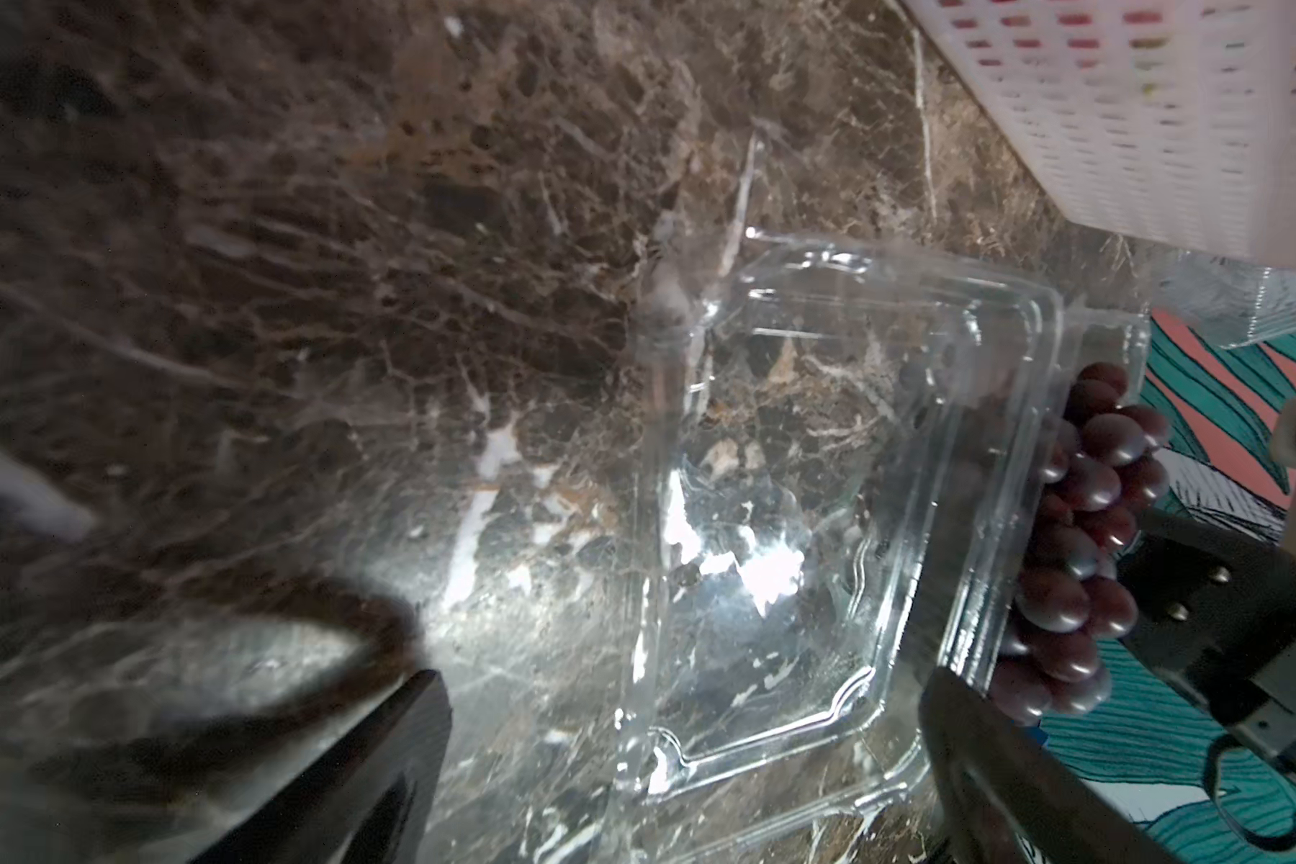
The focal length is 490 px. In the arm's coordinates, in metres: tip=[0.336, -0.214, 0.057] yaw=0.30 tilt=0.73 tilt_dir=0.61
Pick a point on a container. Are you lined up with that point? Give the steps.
Container: at (857, 388)
Where the gripper would land if it went straight down: (583, 600)
Error right in the image ≈ 0.116 m
Error up in the image ≈ 0.036 m
Image right, in the arm's axes = (cos(yaw), sin(yaw)) = (cos(0.30), sin(0.30)) = (0.955, 0.296)
Image up, in the arm's axes = (-sin(yaw), cos(yaw)) = (-0.296, 0.955)
Move = error right · image right + error up · image up = 0.116 · (0.955, 0.296) + 0.036 · (-0.296, 0.955) = (0.100, 0.069) m
Target = tip + move = (0.336, -0.214) + (0.100, 0.069) = (0.436, -0.145) m
Distance to move = √(0.100² + 0.069²) = 0.121 m
Lined up (within 0.02 m)? 0.121 ≥ 0.02, so no
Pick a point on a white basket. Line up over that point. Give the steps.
White basket: at (1192, 121)
Where the gripper would land if it went straight down: (583, 600)
Error right in the image ≈ 0.158 m
Error up in the image ≈ 0.114 m
Image right, in the arm's axes = (cos(yaw), sin(yaw)) = (cos(0.30), sin(0.30)) = (0.955, 0.296)
Image up, in the arm's axes = (-sin(yaw), cos(yaw)) = (-0.296, 0.955)
Move = error right · image right + error up · image up = 0.158 · (0.955, 0.296) + 0.114 · (-0.296, 0.955) = (0.117, 0.156) m
Target = tip + move = (0.336, -0.214) + (0.117, 0.156) = (0.453, -0.058) m
Distance to move = √(0.117² + 0.156²) = 0.195 m
Lined up to begin with (within 0.02 m)? 0.195 ≥ 0.02, so no
